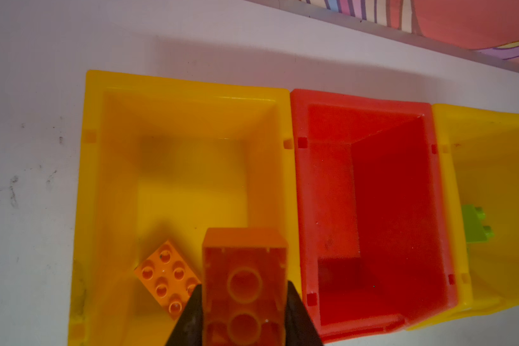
Which half of the photo, right or left, would you crop off to get rid of the orange lego at (164,272)?
=> left
Pushing it toward the image centre, which direction does the red container at (377,266) go: right or left?
=> left
A stop to keep the orange lego at (164,272) from being shoved away by the gripper should go on which side of the orange lego at (164,272), right or left, in the camera's view?
=> left
